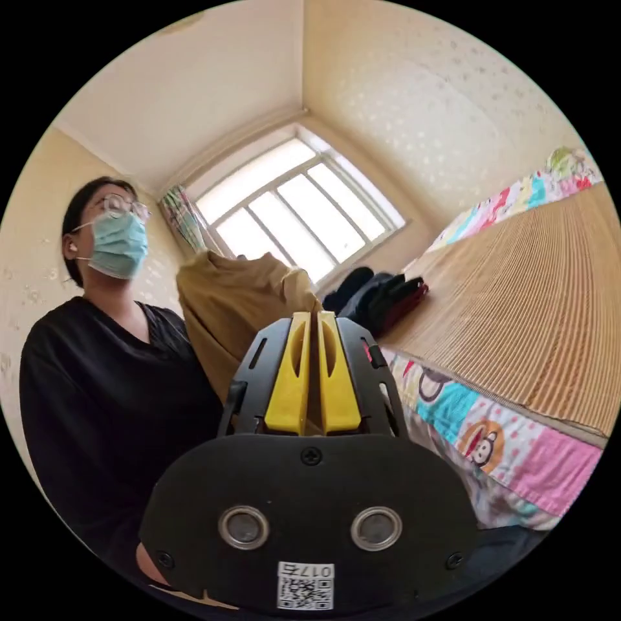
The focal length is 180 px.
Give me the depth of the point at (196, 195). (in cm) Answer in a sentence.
From the viewpoint of this photo, the point at (196, 195) is 208.1 centimetres away.

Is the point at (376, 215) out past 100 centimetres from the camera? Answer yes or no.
yes

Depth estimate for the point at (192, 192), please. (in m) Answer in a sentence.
The z-distance from the camera to the point at (192, 192) is 2.020 metres.

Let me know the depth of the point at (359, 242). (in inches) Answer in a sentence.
From where the picture was taken, the point at (359, 242) is about 83.8 inches away.

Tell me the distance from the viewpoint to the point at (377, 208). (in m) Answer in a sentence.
The distance between the lens and the point at (377, 208) is 2.031 metres.

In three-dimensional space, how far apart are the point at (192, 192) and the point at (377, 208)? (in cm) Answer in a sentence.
Measured in 3D, the distance from the point at (192, 192) to the point at (377, 208) is 270.3 centimetres.

